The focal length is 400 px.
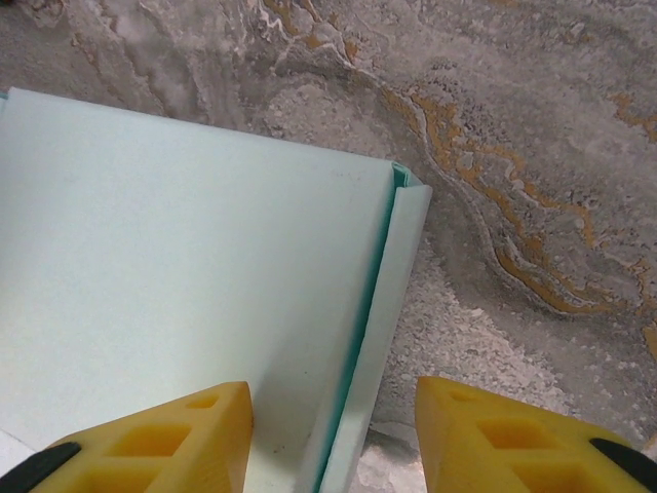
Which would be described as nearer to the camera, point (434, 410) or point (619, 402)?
point (434, 410)

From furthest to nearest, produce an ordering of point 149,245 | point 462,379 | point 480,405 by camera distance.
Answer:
point 462,379 > point 149,245 > point 480,405

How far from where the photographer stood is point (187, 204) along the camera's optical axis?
0.352 feet

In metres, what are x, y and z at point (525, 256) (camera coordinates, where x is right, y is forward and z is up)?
(0.060, 0.122, -0.003)

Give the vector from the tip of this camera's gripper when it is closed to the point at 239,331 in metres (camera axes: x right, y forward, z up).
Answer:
(-0.023, 0.004, 0.015)

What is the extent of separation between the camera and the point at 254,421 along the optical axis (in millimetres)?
95

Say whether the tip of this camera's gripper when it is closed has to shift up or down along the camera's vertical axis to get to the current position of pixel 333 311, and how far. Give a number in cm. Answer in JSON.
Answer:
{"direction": "up", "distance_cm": 2.1}

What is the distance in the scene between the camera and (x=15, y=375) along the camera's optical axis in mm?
124

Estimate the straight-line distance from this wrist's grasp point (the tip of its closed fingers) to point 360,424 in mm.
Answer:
9

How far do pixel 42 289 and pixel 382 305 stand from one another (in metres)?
0.106

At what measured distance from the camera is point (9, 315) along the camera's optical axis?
12.7 cm

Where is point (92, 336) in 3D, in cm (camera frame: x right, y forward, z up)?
(-6.8, 11.4, -2.6)

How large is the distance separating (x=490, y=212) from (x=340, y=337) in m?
0.067

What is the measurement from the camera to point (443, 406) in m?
0.075

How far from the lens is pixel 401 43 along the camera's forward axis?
131 millimetres

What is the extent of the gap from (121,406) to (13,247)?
0.067 m

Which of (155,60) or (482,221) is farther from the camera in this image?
(155,60)

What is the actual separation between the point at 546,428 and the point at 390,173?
58 millimetres

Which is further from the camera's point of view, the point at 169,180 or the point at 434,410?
the point at 169,180

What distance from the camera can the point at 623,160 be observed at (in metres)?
0.111

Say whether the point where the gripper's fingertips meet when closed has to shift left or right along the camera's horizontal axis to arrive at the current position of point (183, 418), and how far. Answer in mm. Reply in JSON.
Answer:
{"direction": "left", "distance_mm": 28}

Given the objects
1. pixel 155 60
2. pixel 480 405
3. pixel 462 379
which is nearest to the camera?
pixel 480 405

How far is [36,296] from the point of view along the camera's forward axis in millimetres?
124

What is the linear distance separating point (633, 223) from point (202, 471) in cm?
12.3

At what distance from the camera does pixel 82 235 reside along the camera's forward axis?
0.392 feet

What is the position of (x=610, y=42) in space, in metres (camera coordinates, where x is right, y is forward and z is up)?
(0.078, 0.111, 0.057)

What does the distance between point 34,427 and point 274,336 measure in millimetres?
88
